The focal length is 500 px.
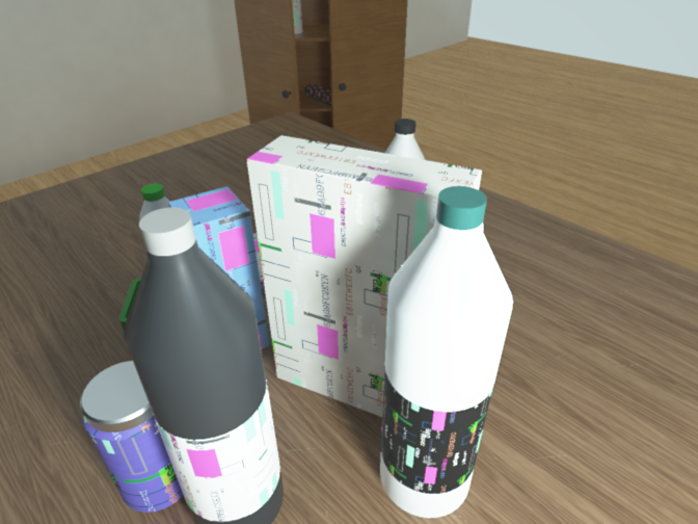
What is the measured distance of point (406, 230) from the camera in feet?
1.327

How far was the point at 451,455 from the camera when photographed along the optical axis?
409mm

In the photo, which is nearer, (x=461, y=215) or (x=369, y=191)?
(x=461, y=215)

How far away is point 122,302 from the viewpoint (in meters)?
0.718

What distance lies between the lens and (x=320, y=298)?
0.493 meters

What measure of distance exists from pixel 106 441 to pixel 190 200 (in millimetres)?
258

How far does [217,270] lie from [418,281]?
5.23 inches

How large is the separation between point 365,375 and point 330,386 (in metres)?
0.056

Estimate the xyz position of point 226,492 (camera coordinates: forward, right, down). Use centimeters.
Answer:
(39.8, -9.7, 18.4)

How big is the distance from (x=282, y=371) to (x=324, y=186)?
0.266 meters

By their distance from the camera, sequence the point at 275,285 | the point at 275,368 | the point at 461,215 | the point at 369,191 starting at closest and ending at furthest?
the point at 461,215
the point at 369,191
the point at 275,285
the point at 275,368

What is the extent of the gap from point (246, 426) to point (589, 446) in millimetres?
366

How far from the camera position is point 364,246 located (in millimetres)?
433

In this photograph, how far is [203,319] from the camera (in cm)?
31.1

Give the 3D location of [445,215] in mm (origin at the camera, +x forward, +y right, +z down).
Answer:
(315, 60, -29)

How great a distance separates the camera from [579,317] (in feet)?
2.241

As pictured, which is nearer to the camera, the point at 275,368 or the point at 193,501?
the point at 193,501

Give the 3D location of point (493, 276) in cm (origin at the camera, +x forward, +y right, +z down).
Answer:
(33.4, 9.6, 0.9)

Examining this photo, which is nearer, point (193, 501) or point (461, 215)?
point (461, 215)

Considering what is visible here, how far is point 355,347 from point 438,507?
0.538ft

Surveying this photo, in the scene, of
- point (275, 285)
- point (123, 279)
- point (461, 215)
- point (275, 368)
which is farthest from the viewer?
point (123, 279)

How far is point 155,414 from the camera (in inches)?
14.04

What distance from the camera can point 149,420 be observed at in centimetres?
41.0
